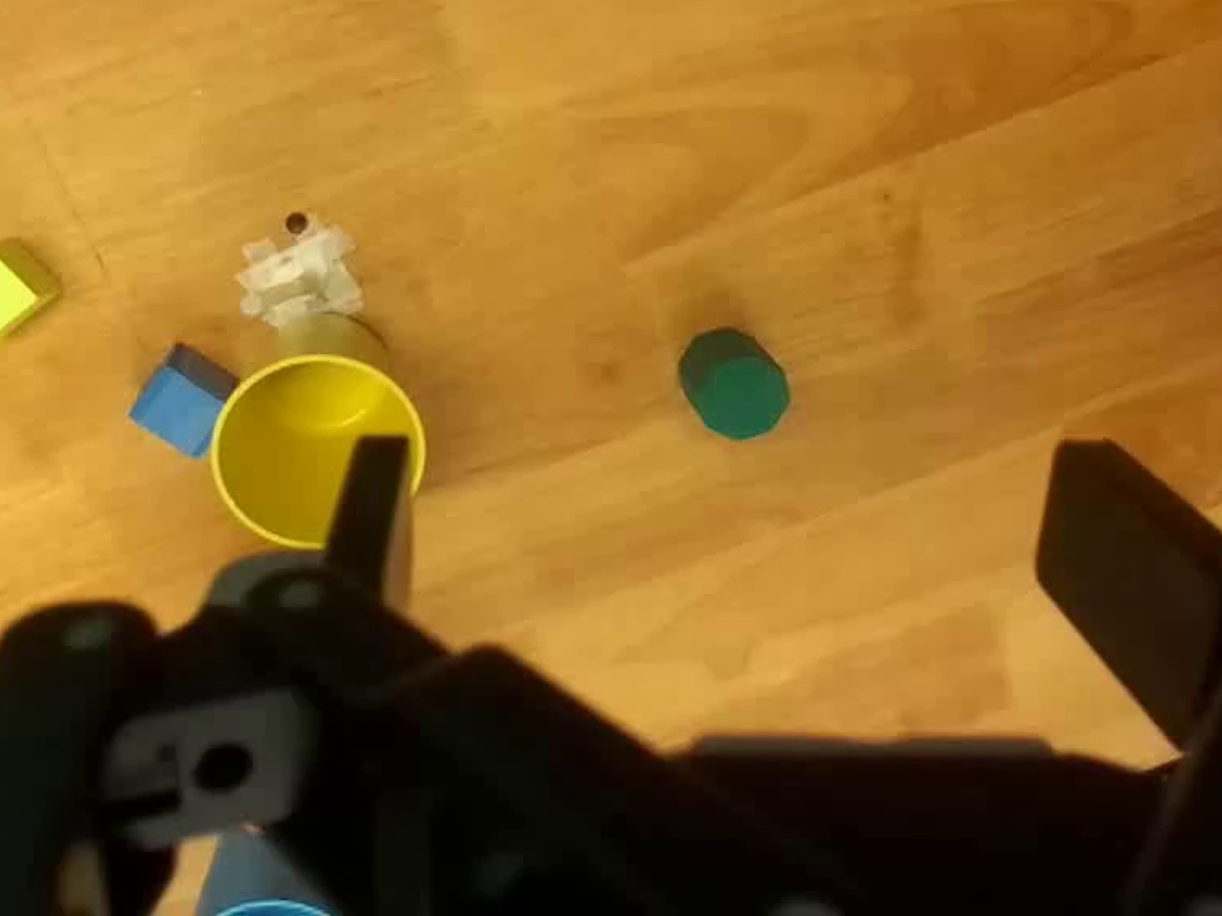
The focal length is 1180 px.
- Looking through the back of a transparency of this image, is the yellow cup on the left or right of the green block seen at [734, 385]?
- Right.
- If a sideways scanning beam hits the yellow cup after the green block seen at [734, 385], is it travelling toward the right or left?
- Left.
